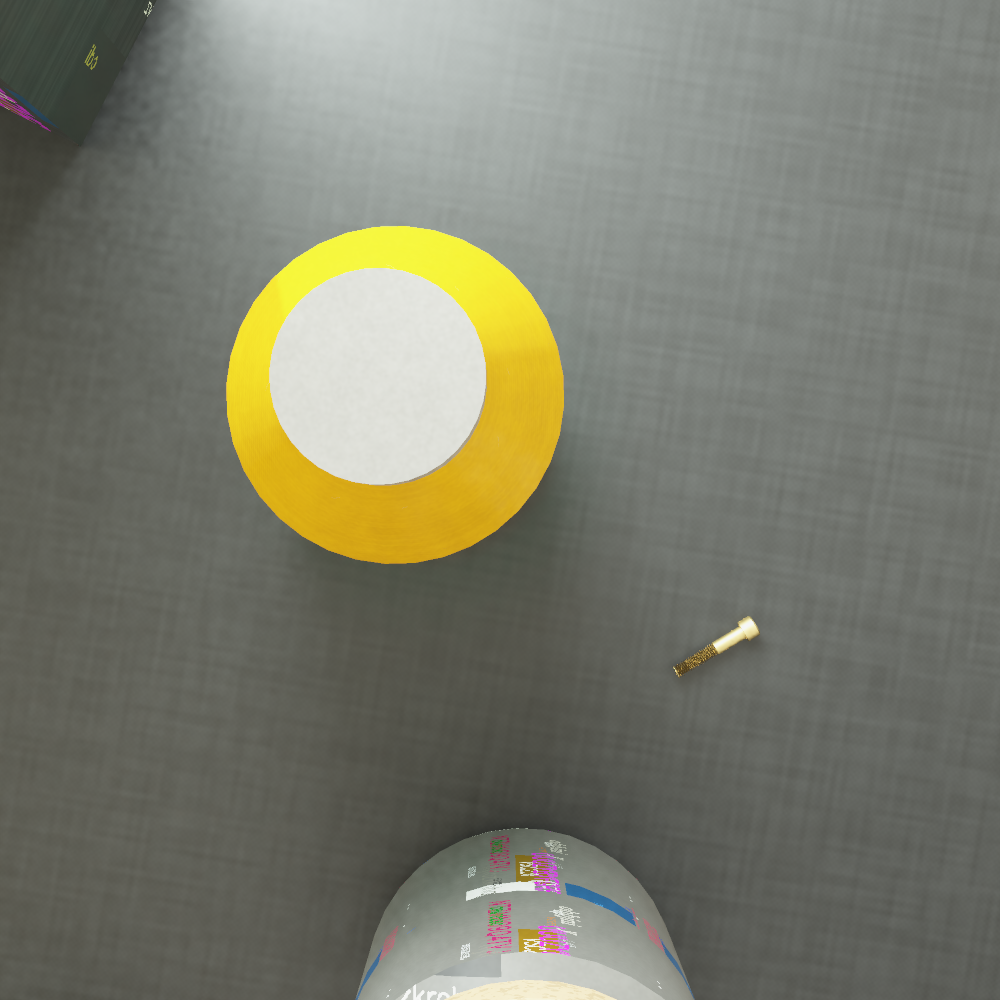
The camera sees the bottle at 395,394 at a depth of 10.9 inches.
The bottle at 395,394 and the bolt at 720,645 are 6.5 inches apart.
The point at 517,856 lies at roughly 15.3 inches from the camera.
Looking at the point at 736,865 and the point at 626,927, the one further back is the point at 736,865.
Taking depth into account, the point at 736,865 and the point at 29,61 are 8.6 inches apart.
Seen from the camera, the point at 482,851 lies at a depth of 15.7 inches.
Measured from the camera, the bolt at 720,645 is 16.7 inches away.
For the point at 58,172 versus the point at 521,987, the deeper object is the point at 58,172.
